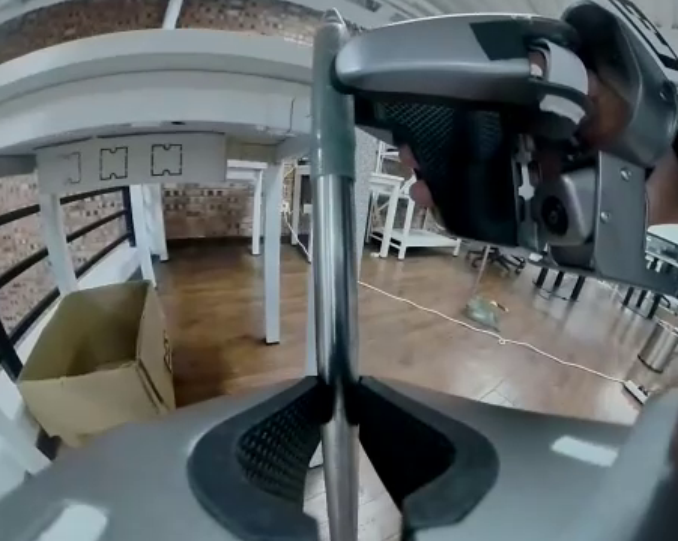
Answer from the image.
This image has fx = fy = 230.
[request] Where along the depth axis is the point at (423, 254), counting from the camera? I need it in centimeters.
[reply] about 231.8 cm
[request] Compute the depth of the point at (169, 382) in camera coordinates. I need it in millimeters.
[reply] about 512 mm
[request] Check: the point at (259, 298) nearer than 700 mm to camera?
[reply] no
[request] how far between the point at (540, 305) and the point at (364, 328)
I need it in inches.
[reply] about 62.2 in
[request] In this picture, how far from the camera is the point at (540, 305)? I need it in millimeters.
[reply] about 1469 mm
